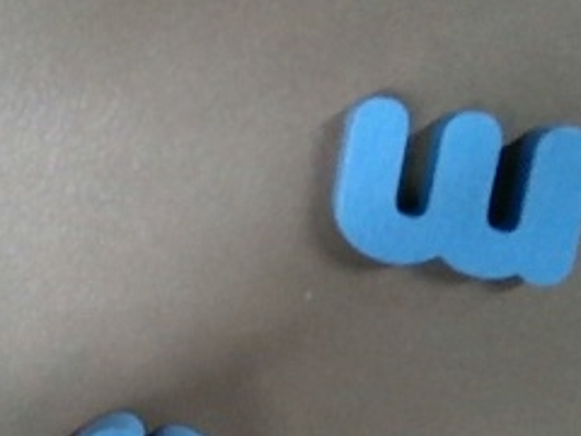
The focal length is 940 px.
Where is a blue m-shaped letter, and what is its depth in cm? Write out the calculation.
Position in the image: (521, 236)
Edges: (451, 266), (475, 113)
Size in the image = √((475 − 451)² + (266 − 113)²) = 155 px
Actual size ≈ 2.3 cm
Depth = focal length × actual size ÷ size in the image = 940 × 2.3 ÷ 155 = 13.9 cm
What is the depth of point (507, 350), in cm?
15.1
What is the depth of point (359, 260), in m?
0.15
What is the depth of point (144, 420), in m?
0.15
